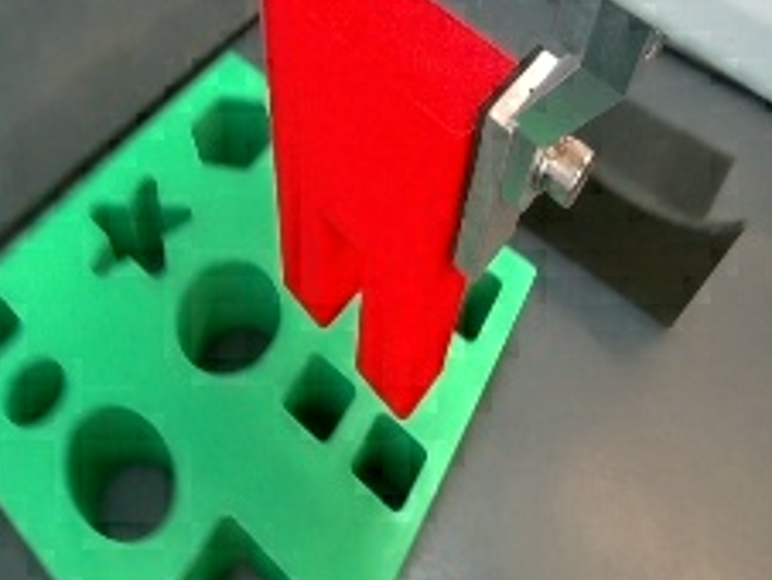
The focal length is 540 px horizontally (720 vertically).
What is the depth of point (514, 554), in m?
0.27
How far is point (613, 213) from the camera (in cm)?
32.5
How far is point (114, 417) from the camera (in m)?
0.25
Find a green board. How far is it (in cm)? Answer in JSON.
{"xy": [148, 322], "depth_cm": 26.4}
